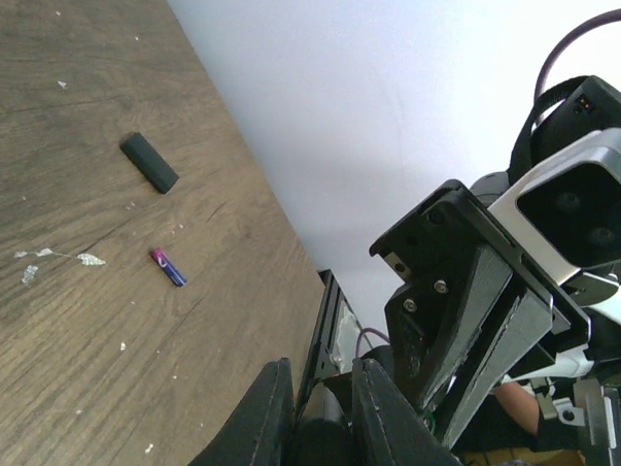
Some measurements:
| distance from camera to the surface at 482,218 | 19 centimeters |
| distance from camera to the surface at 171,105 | 51 centimeters |
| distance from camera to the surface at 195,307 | 40 centimeters |
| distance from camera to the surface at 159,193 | 42 centimeters |
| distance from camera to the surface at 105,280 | 32 centimeters |
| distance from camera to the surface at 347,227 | 78 centimeters |
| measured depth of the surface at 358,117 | 69 centimeters |
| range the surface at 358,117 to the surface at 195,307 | 44 centimeters |
